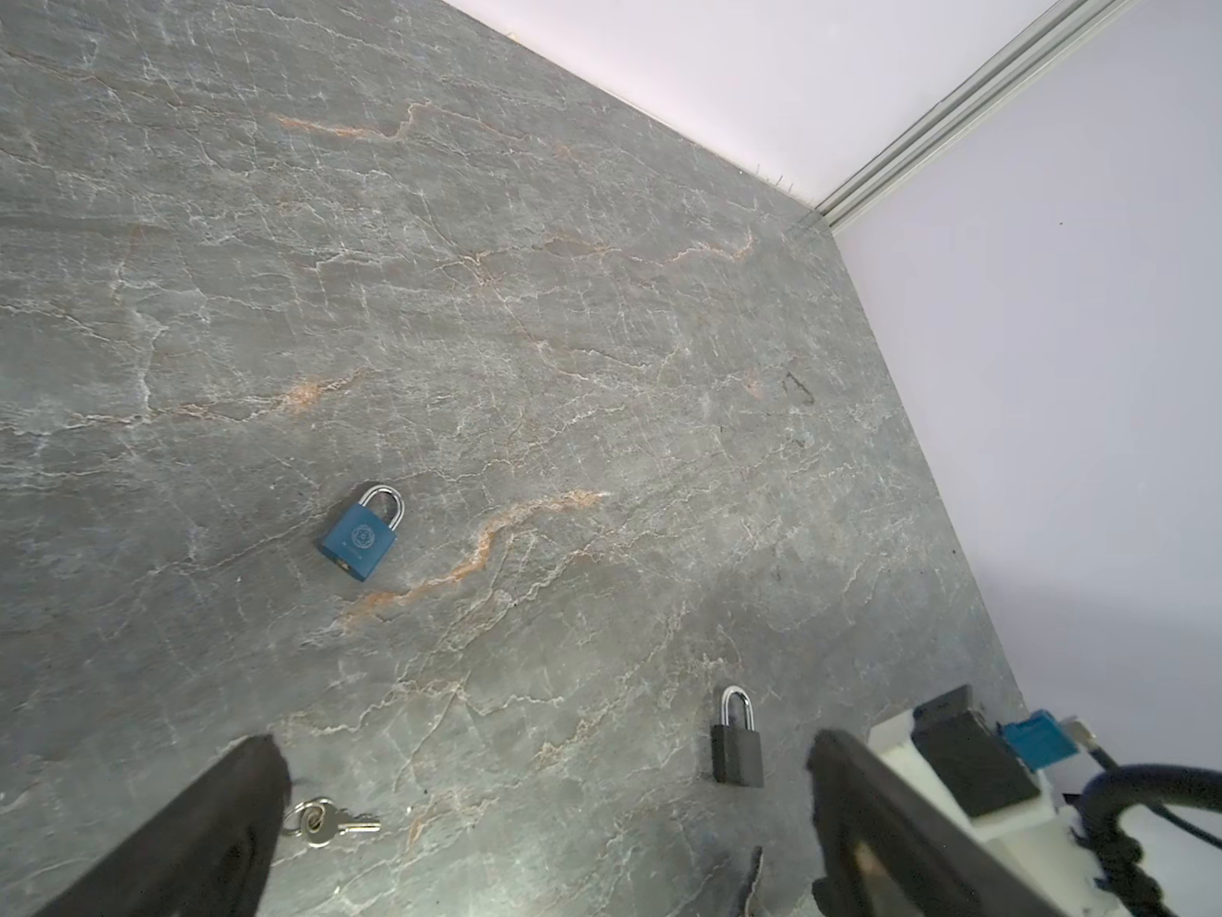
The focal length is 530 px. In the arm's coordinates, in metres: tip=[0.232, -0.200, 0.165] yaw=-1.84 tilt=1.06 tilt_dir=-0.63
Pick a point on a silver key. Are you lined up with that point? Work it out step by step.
Silver key: pixel (324, 822)
Spot straight below the gripper: (323, 773)
Error right in the image ≈ 0.003 m
Error up in the image ≈ -0.015 m
Image right, in the arm's axes = (cos(yaw), sin(yaw)) = (cos(-1.84), sin(-1.84)) = (-0.266, -0.964)
Image up, in the arm's axes = (-sin(yaw), cos(yaw)) = (0.964, -0.266)
Move = error right · image right + error up · image up = 0.003 · (-0.266, -0.964) + (-0.015) · (0.964, -0.266) = (-0.015, 0.001) m
Goal = tip + move = (0.232, -0.200) + (-0.015, 0.001) = (0.217, -0.199) m
Length of the move = √((-0.015)² + 0.001²) = 0.015 m
Lined up (within 0.02 m)? 0.015 < 0.02, so yes
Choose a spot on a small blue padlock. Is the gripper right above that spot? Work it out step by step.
Small blue padlock: pixel (361, 540)
Spot straight below the gripper: (323, 773)
Error right in the image ≈ -0.001 m
Error up in the image ≈ 0.086 m
Image right, in the arm's axes = (cos(yaw), sin(yaw)) = (cos(-1.84), sin(-1.84)) = (-0.266, -0.964)
Image up, in the arm's axes = (-sin(yaw), cos(yaw)) = (0.964, -0.266)
Move = error right · image right + error up · image up = -0.001 · (-0.266, -0.964) + 0.086 · (0.964, -0.266) = (0.083, -0.022) m
Goal = tip + move = (0.232, -0.200) + (0.083, -0.022) = (0.315, -0.222) m
Length of the move = √(0.083² + (-0.022)²) = 0.086 m
Lined up (within 0.02 m)? 0.086 ≥ 0.02, so no
